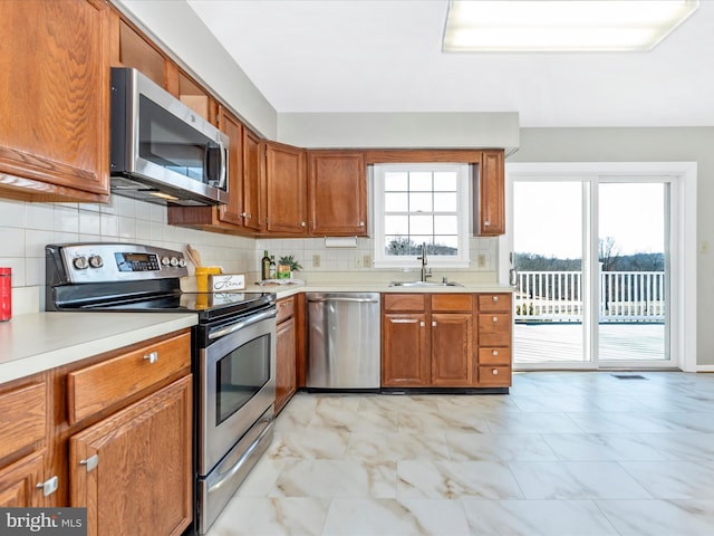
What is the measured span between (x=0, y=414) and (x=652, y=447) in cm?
295

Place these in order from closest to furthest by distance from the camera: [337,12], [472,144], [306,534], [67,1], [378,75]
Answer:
1. [67,1]
2. [306,534]
3. [337,12]
4. [378,75]
5. [472,144]

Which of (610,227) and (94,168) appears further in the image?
(610,227)

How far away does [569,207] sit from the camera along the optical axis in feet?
14.0

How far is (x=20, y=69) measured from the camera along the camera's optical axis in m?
1.23

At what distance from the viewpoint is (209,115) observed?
258 cm

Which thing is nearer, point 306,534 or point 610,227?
point 306,534

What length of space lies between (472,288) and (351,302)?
3.22 feet

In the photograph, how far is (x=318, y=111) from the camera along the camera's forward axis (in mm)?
3752

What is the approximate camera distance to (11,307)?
5.00ft

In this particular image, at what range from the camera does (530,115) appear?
12.6ft

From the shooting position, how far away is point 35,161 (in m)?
1.29

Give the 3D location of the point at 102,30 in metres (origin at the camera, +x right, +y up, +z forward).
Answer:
(-0.93, 0.86, 1.58)

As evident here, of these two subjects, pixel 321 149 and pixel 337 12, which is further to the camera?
pixel 321 149

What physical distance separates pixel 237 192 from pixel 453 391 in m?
2.26

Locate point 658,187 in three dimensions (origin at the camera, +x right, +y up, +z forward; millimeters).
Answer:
(2997, 803, 4301)

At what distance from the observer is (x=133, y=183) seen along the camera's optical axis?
6.14 ft

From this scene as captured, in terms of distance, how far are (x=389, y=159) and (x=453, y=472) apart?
8.57ft

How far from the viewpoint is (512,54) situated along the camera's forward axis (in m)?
2.68

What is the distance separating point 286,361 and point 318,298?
571 mm

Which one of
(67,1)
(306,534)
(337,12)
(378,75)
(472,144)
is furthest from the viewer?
(472,144)

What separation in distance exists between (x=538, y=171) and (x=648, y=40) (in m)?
1.82

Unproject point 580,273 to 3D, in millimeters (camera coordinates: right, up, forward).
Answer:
(2219, -50, 4297)
